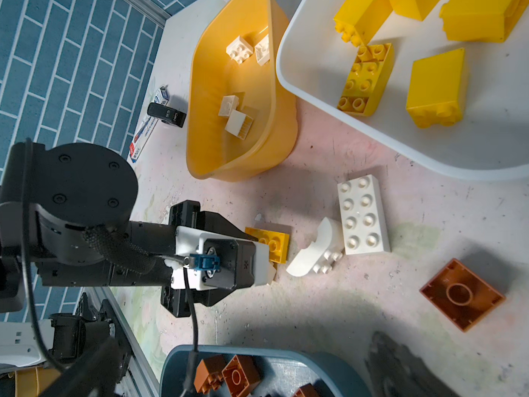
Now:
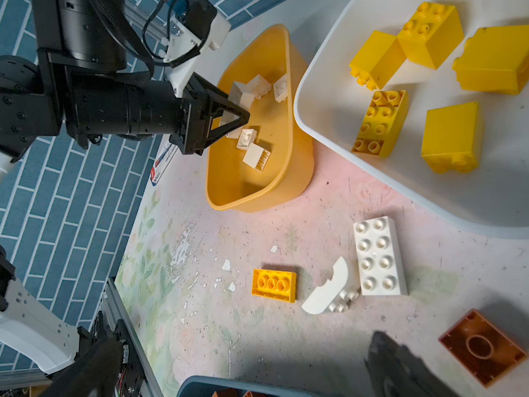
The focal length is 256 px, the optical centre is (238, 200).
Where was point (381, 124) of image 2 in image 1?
[366, 80]
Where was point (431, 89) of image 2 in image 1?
[417, 42]
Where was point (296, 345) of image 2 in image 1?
[282, 308]
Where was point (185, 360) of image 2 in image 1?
[172, 333]
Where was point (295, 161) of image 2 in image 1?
[278, 123]
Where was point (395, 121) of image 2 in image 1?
[380, 76]
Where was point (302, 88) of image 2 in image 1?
[284, 45]
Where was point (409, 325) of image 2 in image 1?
[391, 280]
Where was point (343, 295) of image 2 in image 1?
[326, 256]
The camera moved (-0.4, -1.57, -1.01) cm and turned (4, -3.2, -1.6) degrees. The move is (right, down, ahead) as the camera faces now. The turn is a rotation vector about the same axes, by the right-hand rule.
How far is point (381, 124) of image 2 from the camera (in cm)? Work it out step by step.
In image 1: (366, 80)
Lens distortion: small, but non-square pixels can throw off triangulation
Depth by eye ≈ 25.0 cm
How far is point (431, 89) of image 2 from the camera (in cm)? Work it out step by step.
In image 1: (417, 42)
Lens distortion: small, but non-square pixels can throw off triangulation
Depth by eye ≈ 24.6 cm
